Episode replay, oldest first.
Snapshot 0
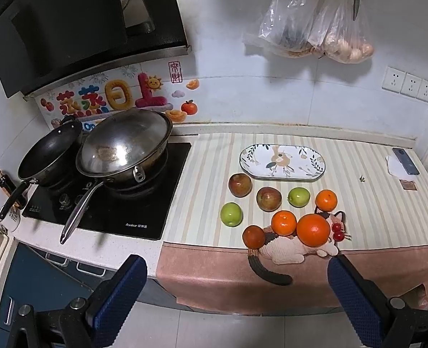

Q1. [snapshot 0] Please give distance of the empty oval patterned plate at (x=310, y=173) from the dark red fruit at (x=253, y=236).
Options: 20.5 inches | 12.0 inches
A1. 12.0 inches

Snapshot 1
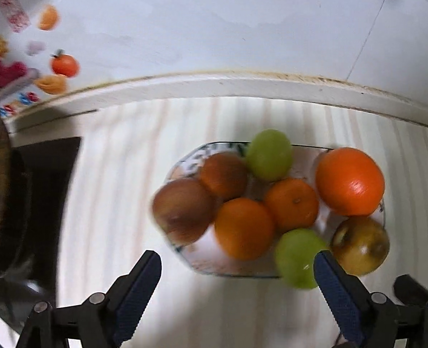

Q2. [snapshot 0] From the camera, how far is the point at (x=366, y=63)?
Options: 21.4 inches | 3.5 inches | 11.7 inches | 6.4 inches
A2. 21.4 inches

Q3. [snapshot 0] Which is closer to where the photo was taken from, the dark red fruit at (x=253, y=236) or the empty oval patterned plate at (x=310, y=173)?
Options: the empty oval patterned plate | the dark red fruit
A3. the dark red fruit

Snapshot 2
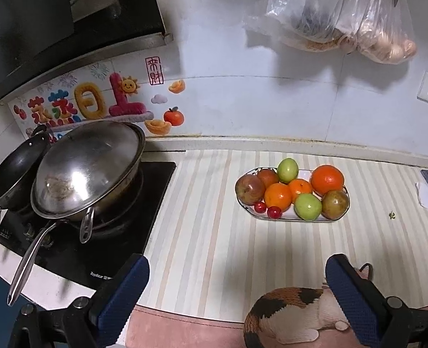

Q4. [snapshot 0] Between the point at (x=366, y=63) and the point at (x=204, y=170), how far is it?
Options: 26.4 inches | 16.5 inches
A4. 26.4 inches

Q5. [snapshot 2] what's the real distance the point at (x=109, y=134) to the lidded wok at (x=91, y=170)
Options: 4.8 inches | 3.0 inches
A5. 4.8 inches

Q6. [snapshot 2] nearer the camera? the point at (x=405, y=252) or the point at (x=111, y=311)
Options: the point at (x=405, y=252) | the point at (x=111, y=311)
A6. the point at (x=111, y=311)

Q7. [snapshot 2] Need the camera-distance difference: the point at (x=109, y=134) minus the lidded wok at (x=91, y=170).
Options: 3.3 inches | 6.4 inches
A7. 3.3 inches

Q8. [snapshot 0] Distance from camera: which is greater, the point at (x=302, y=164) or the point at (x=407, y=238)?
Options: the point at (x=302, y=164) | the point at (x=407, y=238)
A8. the point at (x=302, y=164)

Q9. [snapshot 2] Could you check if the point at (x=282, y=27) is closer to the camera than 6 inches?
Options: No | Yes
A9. No

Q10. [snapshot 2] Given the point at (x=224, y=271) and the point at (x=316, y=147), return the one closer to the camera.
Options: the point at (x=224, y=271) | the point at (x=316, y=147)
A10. the point at (x=224, y=271)

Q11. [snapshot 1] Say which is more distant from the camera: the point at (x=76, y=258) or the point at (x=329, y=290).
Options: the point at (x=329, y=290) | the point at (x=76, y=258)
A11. the point at (x=76, y=258)

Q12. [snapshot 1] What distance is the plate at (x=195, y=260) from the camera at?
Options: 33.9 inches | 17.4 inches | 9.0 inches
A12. 9.0 inches

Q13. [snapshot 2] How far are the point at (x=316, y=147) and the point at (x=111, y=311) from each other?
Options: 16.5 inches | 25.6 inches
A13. 25.6 inches

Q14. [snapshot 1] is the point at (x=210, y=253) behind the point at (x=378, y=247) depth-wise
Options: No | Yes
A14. Yes

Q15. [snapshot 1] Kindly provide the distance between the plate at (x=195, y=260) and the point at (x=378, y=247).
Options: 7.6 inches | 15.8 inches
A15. 7.6 inches

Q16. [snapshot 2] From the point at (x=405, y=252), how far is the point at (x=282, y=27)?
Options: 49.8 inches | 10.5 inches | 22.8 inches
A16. 22.8 inches

